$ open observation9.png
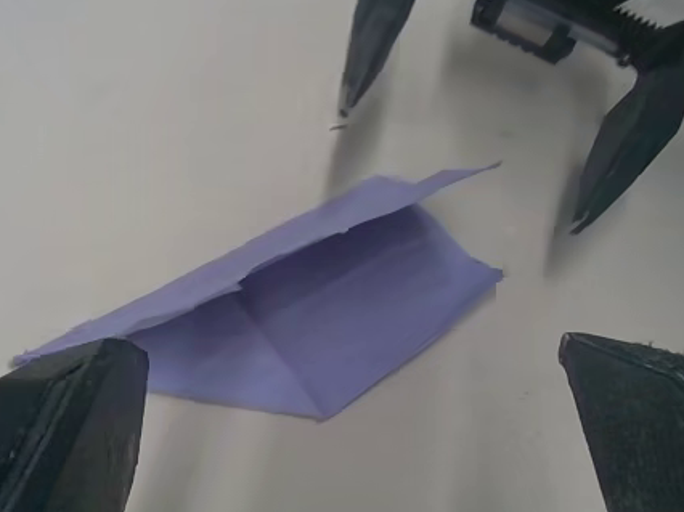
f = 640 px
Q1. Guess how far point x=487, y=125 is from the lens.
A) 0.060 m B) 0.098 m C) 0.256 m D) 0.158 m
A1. C)

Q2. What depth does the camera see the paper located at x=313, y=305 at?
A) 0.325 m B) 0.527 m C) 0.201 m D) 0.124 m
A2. C)

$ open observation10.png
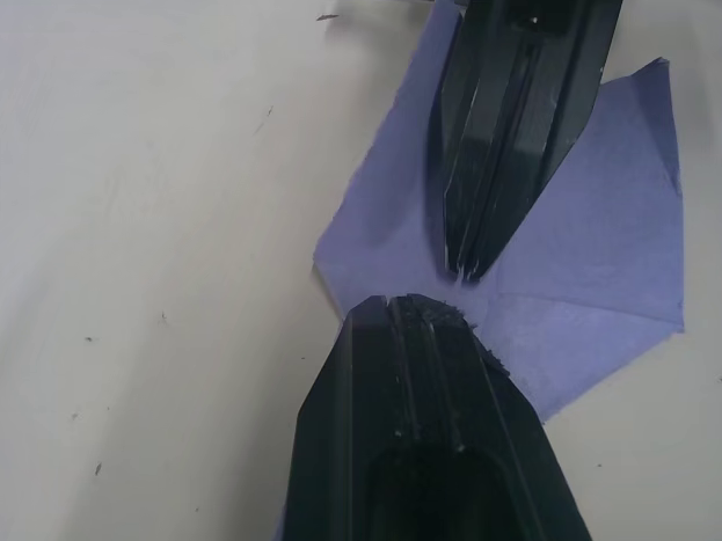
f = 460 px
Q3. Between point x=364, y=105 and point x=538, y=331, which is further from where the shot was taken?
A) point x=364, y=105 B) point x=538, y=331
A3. A)

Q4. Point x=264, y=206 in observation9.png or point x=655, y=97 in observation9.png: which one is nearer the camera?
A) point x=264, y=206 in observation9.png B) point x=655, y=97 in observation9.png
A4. B)

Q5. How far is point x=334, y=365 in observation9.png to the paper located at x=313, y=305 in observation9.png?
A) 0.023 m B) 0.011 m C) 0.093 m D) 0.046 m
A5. A)

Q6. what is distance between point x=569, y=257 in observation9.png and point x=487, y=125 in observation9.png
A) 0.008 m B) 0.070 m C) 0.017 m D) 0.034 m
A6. B)

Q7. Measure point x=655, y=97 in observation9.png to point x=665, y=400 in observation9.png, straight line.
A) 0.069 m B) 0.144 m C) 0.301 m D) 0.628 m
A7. B)

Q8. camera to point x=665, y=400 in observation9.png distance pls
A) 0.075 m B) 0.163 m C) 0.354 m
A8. A)

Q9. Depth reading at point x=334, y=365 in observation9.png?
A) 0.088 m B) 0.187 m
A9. B)

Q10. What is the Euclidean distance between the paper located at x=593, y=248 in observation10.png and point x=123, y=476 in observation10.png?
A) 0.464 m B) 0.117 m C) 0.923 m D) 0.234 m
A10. B)

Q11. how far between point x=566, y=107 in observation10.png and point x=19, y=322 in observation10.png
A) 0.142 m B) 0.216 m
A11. A)

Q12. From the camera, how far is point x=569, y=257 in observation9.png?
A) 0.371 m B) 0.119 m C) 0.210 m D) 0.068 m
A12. C)

